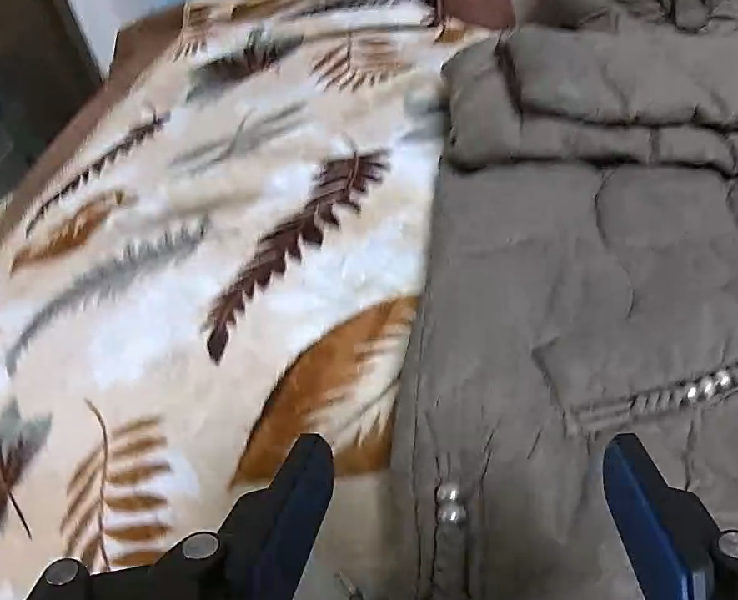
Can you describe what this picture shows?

A grey-brown padded garment with pearl-like beads lies on a cream blanket printed with brown, orange and grey leaves, with two dark gripper fingers in the foreground.

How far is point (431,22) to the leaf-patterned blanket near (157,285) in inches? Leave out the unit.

18.9

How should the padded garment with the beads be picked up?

Pinch the fabric gently, avoiding the beads.

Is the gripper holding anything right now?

No, its fingers are open and nothing is held between them.

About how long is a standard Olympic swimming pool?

An Olympic swimming pool is 50 metres long.

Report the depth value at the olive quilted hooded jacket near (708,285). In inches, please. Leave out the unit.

9.1

